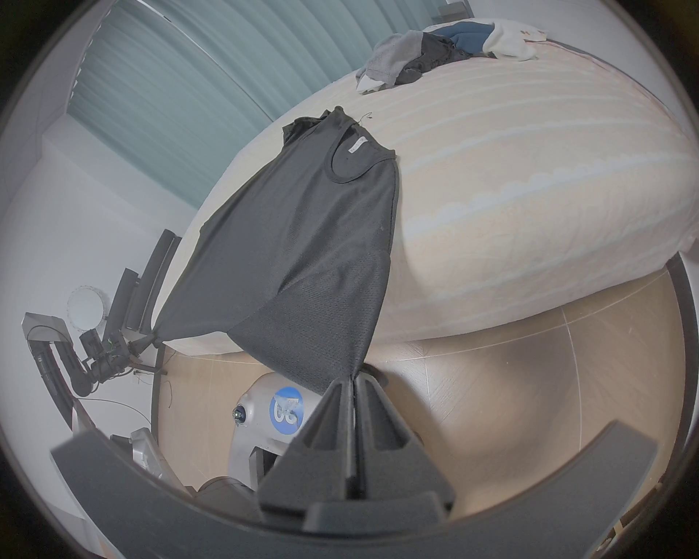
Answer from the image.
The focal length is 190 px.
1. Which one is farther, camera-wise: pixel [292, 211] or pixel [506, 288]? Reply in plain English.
Of pixel [292, 211] and pixel [506, 288], the one with the larger depth is pixel [292, 211].
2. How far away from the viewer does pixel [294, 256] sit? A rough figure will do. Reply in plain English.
From the lens, pixel [294, 256] is about 0.19 m away.
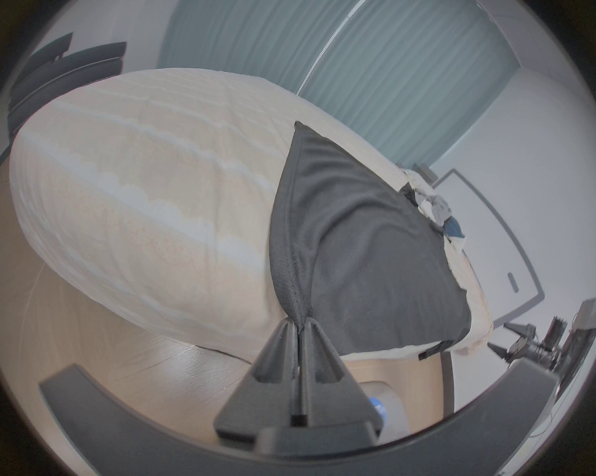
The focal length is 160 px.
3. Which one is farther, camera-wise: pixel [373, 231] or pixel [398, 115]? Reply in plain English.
Of pixel [373, 231] and pixel [398, 115], the one with the larger depth is pixel [398, 115].
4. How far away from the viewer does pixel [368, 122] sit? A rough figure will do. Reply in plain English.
From the lens, pixel [368, 122] is about 1.33 m away.
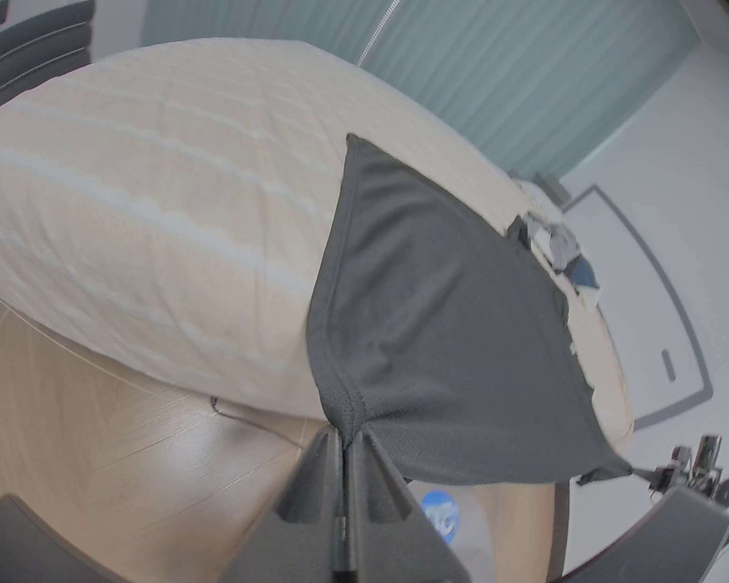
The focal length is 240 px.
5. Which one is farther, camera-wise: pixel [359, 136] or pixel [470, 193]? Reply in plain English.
Of pixel [359, 136] and pixel [470, 193], the one with the larger depth is pixel [470, 193].
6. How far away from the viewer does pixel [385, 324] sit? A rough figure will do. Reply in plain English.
From the lens, pixel [385, 324] is about 0.17 m away.
